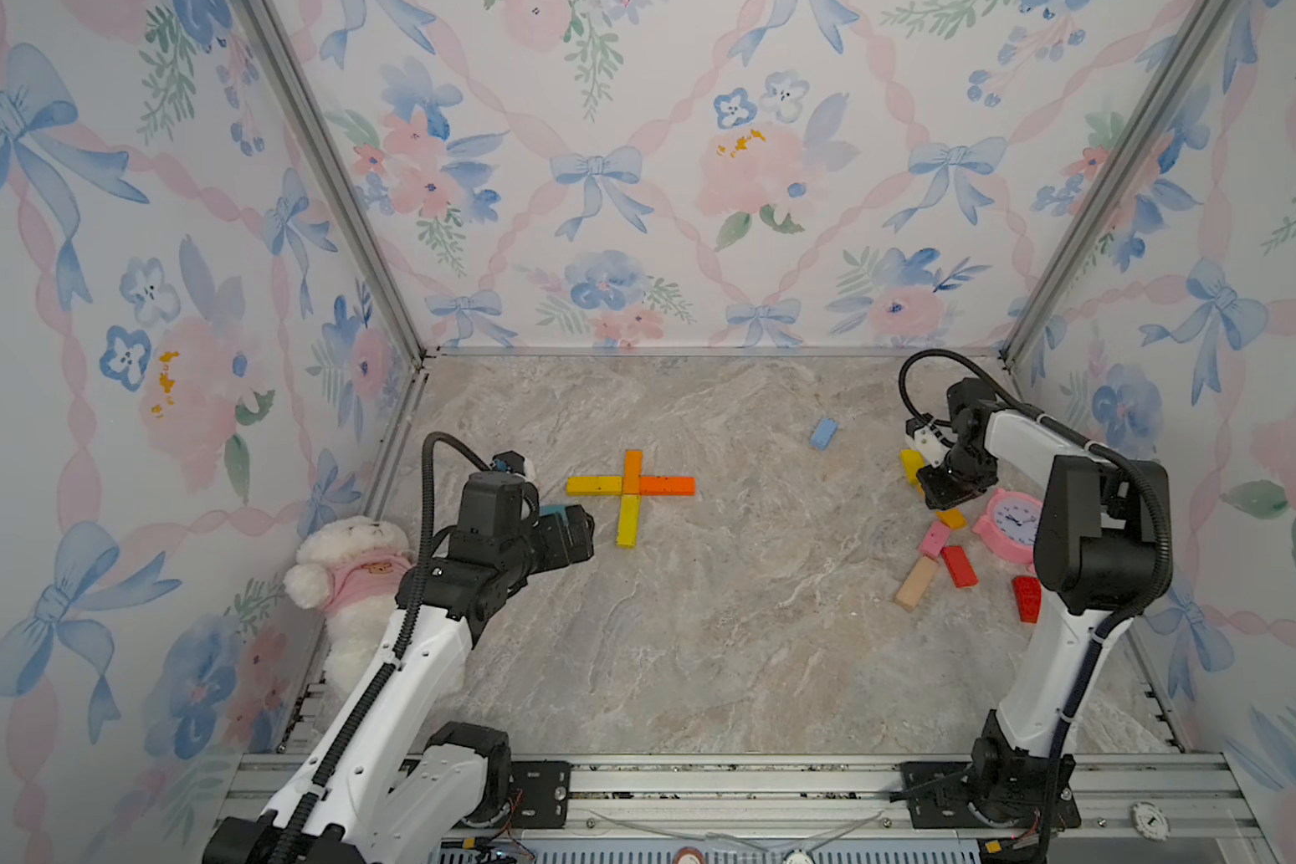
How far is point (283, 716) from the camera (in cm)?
85.4
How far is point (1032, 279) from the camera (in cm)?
112.8
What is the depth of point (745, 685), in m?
0.843
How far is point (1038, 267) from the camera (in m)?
1.105
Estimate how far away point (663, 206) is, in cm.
102.7
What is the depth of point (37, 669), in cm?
52.3
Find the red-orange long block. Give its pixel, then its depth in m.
(649, 484), 1.026 m
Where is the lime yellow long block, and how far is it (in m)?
(629, 512), 0.997 m
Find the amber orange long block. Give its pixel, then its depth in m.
(635, 469), 1.054 m
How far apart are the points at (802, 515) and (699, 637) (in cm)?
25.8
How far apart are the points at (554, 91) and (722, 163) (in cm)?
26.7
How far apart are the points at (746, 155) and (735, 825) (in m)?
0.911
